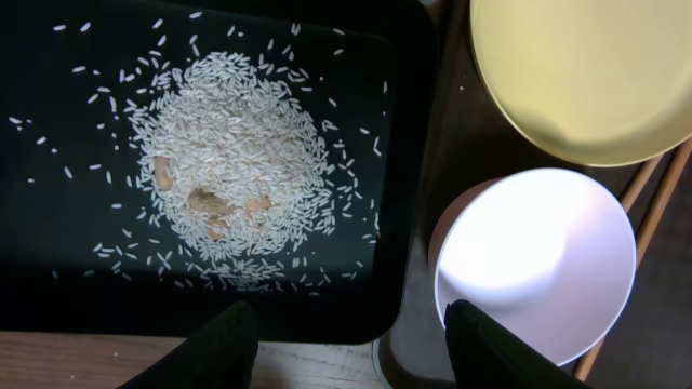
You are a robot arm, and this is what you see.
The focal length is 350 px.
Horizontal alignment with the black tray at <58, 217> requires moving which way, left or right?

Easy: left.

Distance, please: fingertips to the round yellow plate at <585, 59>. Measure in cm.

It's 23.4cm.

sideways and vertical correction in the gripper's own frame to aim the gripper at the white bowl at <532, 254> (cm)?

It's 12.6cm right and 6.9cm down.

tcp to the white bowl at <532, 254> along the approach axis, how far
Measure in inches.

I'd say 5.0in.

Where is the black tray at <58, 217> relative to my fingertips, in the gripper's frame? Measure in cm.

It's 16.9cm left, 2.9cm down and 10.6cm forward in the gripper's frame.

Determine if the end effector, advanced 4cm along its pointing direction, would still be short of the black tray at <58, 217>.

Yes

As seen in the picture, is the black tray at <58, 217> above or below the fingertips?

The black tray at <58, 217> appears above the fingertips in the picture.

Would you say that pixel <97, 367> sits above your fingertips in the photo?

No.

